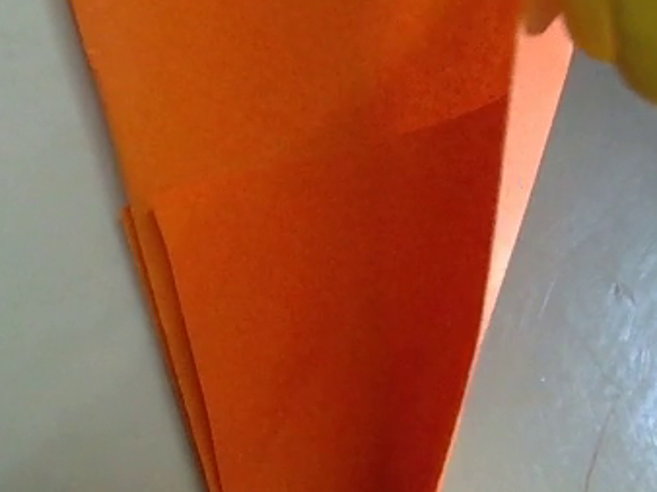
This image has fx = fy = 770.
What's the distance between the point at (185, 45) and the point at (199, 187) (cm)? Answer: 1.4
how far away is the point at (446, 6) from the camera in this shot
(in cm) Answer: 8.3
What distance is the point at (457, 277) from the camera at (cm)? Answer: 9.1
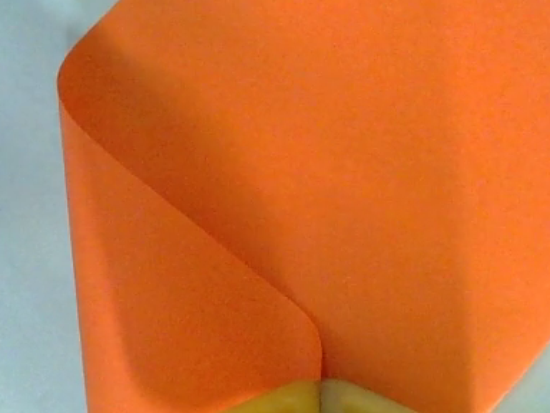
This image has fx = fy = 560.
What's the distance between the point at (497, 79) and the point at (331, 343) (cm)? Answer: 4.9
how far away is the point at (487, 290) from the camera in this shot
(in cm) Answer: 8.4
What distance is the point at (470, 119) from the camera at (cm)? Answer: 8.5
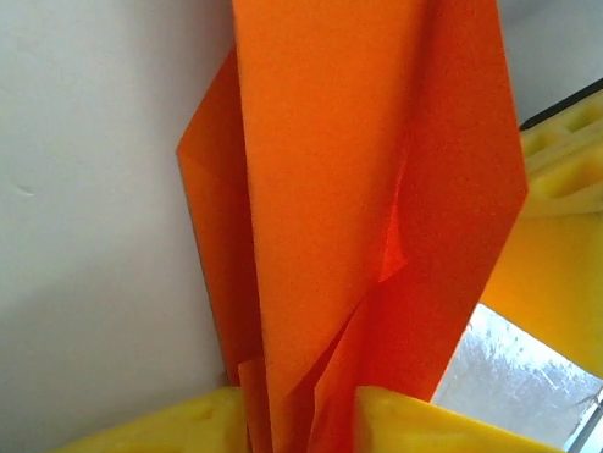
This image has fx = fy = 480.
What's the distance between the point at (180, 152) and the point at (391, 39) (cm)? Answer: 4.3
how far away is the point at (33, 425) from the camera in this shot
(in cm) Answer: 7.7
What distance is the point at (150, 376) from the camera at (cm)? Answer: 8.8
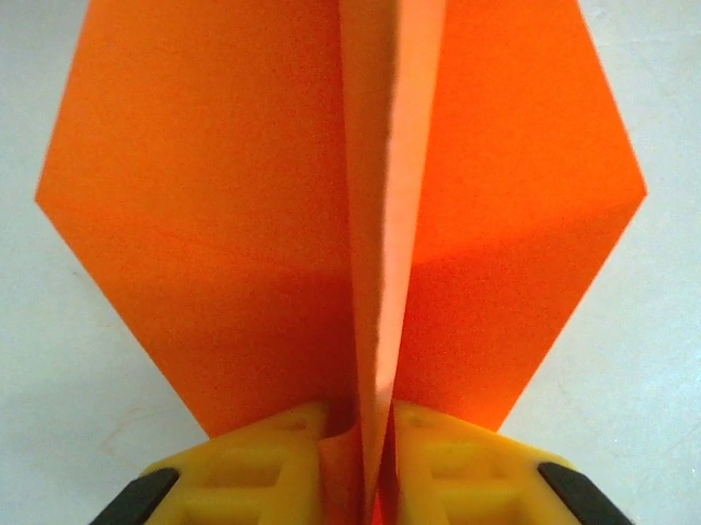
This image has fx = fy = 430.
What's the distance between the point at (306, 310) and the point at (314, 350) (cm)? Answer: 1.0
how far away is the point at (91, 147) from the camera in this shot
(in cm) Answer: 6.5
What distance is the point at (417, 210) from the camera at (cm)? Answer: 6.9
